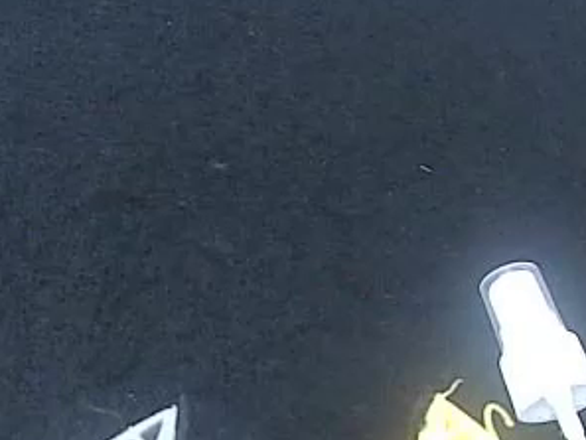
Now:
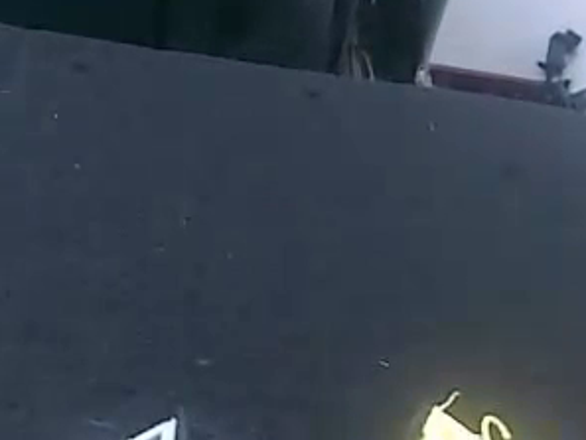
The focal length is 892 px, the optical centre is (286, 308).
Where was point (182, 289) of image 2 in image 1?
[195, 72]
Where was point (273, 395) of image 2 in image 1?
[297, 206]
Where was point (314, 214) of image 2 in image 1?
out of view
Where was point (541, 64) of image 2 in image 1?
out of view
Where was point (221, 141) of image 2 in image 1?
out of view
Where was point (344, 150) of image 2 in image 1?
out of view
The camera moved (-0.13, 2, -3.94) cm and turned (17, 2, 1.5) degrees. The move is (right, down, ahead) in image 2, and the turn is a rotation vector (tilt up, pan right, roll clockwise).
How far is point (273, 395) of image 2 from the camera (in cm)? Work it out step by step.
Same point in image 1: (297, 206)
Lens distortion: small
Corrected for the turn = (297, 206) rotated by (-17, -2, -1.5) degrees = (266, 473)
Parallax in y = 473 − 395 = 78 px
Pixels from centre = 473 − 308 = 165 px
Depth = (focal length × move down − pixels from centre × move ahead) / parallax = (892 × 2 − 165 × (-3.94)) / 78 = (1784 − (-650.1)) / 78 = 2434.1 / 78 = 31.2 cm
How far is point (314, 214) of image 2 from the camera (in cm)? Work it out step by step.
Same point in image 1: out of view, so can't triangulate
Depth by eye ≈ 38.5 cm
